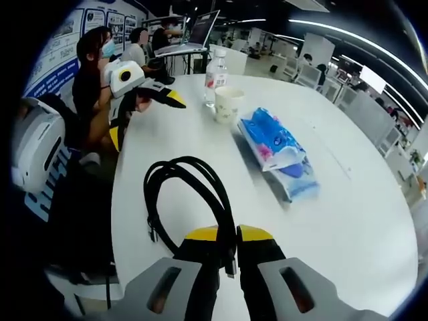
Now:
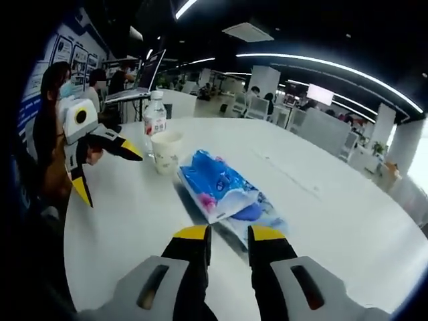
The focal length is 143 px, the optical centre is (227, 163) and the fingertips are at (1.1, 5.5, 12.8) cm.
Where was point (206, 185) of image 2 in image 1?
[265, 138]
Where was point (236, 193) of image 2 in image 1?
[290, 150]
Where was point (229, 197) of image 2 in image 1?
[284, 152]
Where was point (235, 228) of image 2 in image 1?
[282, 179]
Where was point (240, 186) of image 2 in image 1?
[293, 145]
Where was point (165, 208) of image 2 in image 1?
[222, 153]
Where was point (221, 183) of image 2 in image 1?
[278, 139]
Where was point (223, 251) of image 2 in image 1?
[267, 197]
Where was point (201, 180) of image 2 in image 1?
[260, 134]
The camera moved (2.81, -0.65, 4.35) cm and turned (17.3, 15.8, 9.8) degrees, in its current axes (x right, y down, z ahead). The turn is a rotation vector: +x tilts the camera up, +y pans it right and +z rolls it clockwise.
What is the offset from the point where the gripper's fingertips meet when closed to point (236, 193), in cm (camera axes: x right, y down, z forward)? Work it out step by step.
In image 1: (290, 150)
Lens distortion: too large to triangulate
Depth by eye ≈ 19.5 cm
Right of the camera = (x − centre x) × depth / focal length = (236 − 227) × 19.5 / 143 = 1.2 cm
Down from the camera = (y − centre y) × depth / focal length = (193 − 163) × 19.5 / 143 = 4.1 cm
Offset = (right, down, depth) − fingertips = (1.2, 4.1, 19.5) − (1.1, 5.5, 12.8) = (0.1, -1.4, 6.7) cm
Between the fingers? no
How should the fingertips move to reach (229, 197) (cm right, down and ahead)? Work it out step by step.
In image 1: (284, 152)
Lens distortion: too large to triangulate
Depth by eye ≈ 19.1 cm
Right of the camera ≈ 0.3 cm
Down from the camera ≈ 4.7 cm
Offset = (right, down, depth) − fingertips = (0.3, 4.7, 19.1) − (1.1, 5.5, 12.8) = (-0.8, -0.8, 6.3) cm
Between the fingers? no
